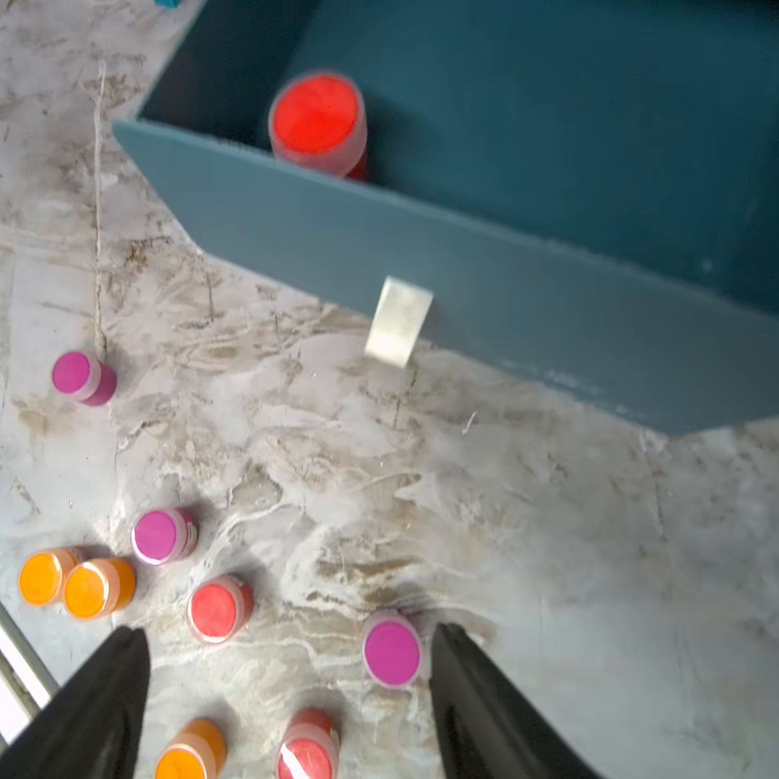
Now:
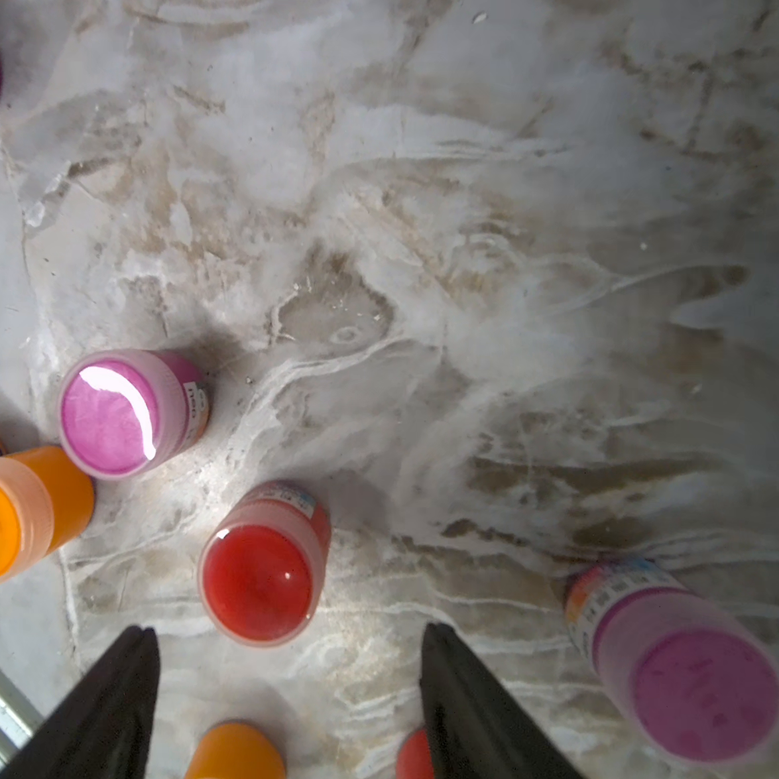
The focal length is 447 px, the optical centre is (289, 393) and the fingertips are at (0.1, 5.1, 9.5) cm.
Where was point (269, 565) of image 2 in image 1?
[222, 617]
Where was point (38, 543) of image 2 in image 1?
[110, 603]
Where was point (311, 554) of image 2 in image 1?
[243, 611]
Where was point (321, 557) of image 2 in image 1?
[248, 614]
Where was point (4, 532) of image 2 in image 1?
[97, 595]
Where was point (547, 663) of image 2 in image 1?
[357, 669]
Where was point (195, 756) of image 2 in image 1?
[175, 741]
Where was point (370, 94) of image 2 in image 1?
[272, 400]
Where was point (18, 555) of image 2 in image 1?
[102, 606]
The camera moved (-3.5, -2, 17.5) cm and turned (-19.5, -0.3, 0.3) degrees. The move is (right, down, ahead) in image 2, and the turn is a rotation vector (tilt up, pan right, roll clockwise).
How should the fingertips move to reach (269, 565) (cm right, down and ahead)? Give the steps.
In image 1: (222, 617)
Lens distortion: small, but non-square pixels can throw off triangulation
Depth by eye ~ 11.4 cm
Right of the camera ~ -0.5 cm
Down from the camera ~ 4.1 cm
Offset = (right, down, depth) - fingertips = (-0.5, 4.1, 11.4) - (0.1, 5.1, 9.5) = (-0.6, -1.0, 1.9) cm
Would closing now pinch that exact spot? no
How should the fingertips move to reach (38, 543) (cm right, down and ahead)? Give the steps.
In image 1: (110, 603)
Lens distortion: small, but non-square pixels can throw off triangulation
Depth by eye ~ 13.3 cm
Right of the camera ~ -7.5 cm
Down from the camera ~ 4.2 cm
Offset = (right, down, depth) - fingertips = (-7.5, 4.2, 13.3) - (0.1, 5.1, 9.5) = (-7.6, -0.9, 3.8) cm
Would closing now pinch that exact spot? no
